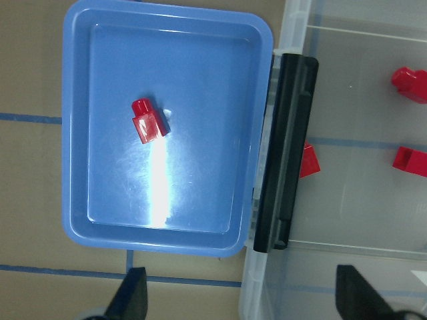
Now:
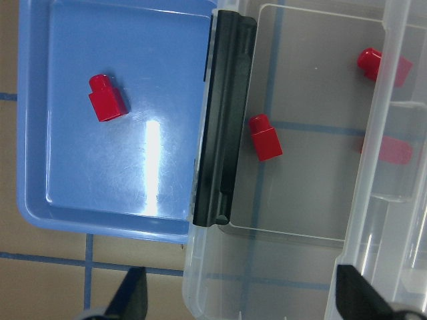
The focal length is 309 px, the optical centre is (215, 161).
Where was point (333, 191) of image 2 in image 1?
[366, 203]
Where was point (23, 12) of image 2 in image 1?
[66, 38]
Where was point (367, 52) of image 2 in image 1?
[401, 71]
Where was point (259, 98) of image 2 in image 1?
hidden
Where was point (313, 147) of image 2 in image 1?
[346, 161]
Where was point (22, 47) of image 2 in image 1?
[65, 72]
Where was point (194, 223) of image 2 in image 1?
[255, 249]
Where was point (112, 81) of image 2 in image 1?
[153, 104]
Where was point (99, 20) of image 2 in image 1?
[139, 43]
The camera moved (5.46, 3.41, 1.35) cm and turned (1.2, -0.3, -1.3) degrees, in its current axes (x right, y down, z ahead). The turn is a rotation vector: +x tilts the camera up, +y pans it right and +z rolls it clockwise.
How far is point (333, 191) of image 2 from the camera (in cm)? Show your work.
Same point in image 1: (366, 203)
Lens distortion: small
With the camera's turn undone = (366, 203) rotated by (-1.2, 0.3, 1.3) degrees = (367, 213)
Parallax in x = 367 - 333 = 34 px
Pixels from centre = 367 - 215 = 152 px
Depth = (focal length · move right - pixels from centre · move ahead) / parallax = (309 · 5.46 - 152 · 1.35) / 34 = (1687.14 - 205.2) / 34 = 1481.94 / 34 = 43.6 cm
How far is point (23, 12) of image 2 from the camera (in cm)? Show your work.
Same point in image 1: (66, 38)
Lens distortion: small
With the camera's turn undone = (66, 38) rotated by (-1.2, 0.3, 1.3) degrees = (72, 42)
Parallax in x = 72 - 23 = 49 px
Pixels from centre = 72 - 215 = -143 px
Depth = (focal length · move right - pixels from centre · move ahead) / parallax = (309 · 5.46 - (-143) · 1.35) / 49 = (1687.14 - (-193.05)) / 49 = 1880.19 / 49 = 38.4 cm
